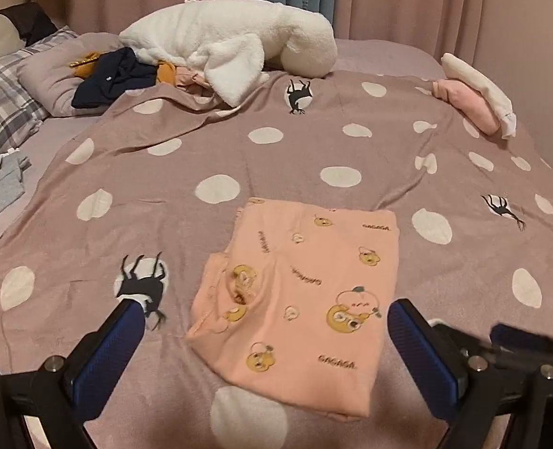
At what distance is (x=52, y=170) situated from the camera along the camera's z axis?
41.1 centimetres

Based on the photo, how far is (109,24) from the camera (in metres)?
1.027

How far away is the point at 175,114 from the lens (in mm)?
571

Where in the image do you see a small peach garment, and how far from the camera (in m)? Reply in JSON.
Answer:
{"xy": [302, 302], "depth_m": 0.247}

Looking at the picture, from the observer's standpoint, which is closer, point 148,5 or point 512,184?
point 512,184

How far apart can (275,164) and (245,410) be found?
363 mm

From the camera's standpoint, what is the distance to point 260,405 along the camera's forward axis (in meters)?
0.200

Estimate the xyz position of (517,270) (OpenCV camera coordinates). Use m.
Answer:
(0.347, 0.068, 0.306)

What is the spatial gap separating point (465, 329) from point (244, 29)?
69.7 centimetres

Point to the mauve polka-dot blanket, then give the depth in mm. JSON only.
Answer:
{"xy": [269, 156], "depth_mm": 481}

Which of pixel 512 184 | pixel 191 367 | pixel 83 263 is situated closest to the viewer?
pixel 191 367

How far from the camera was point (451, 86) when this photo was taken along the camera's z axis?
61.2 centimetres

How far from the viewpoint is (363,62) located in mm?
863

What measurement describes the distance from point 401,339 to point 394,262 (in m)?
0.207

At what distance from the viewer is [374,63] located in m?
0.873

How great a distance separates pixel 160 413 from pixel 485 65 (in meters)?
1.964

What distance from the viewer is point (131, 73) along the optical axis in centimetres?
60.4

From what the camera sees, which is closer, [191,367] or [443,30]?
[191,367]

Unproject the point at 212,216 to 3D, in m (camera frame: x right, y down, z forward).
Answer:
(-0.082, -0.011, 0.365)
